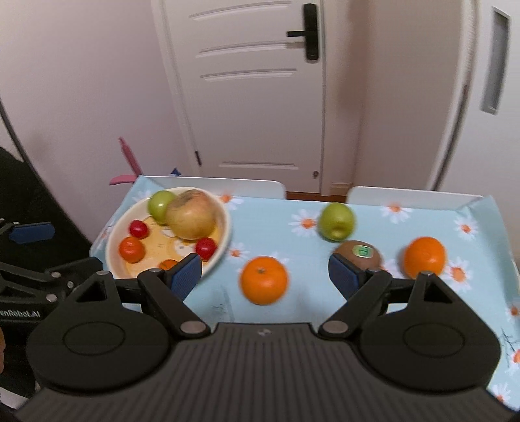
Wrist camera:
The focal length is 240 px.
Between the kiwi and the blue daisy-print cloth, the greater distance from the camera belongs to the blue daisy-print cloth.
The depth of the green apple is 307 millimeters.
The real-world width of the green apple is close to 52 millimeters.
In camera coordinates, the cream plate has a depth of 314 millimeters.
